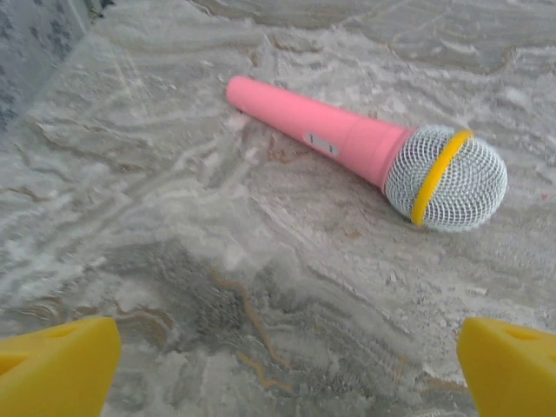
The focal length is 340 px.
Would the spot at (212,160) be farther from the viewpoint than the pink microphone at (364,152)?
Yes.
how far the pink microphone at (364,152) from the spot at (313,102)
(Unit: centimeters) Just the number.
5.1
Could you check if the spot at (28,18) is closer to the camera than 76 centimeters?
Yes.
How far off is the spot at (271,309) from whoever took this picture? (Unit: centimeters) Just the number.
16.6
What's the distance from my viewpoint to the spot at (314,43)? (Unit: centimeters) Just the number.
29.8
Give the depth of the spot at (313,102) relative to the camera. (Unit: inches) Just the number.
8.2
